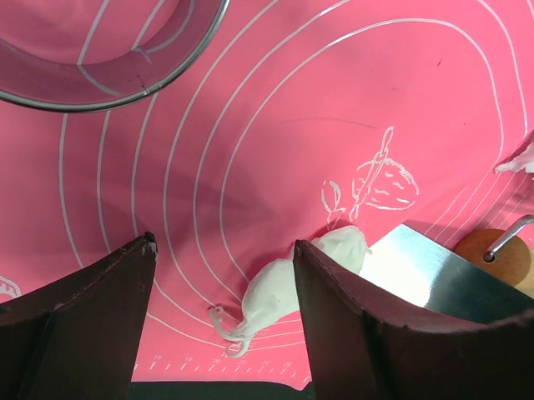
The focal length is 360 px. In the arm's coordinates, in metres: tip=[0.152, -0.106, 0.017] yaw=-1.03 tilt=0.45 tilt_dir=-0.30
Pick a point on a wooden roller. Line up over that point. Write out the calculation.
Wooden roller: at (516, 268)
Going straight down, the gripper lands at: (214, 229)
Gap right in the picture ≈ 0.165 m
Gap up in the picture ≈ -0.044 m
Picture right, in the arm's axes = (cos(yaw), sin(yaw)) = (cos(-1.03), sin(-1.03)) = (0.515, -0.857)
Picture up, in the arm's axes = (-sin(yaw), cos(yaw)) = (0.857, 0.515)
Move = gap right * picture right + gap up * picture up = 0.165 * (0.515, -0.857) + (-0.044) * (0.857, 0.515) = (0.047, -0.164) m
New position = tip + move = (0.152, -0.106) + (0.047, -0.164) = (0.199, -0.270) m
Distance to move = sqrt(0.047^2 + (-0.164)^2) = 0.171 m
Lined up already (within 0.02 m)? 0.171 >= 0.02, so no
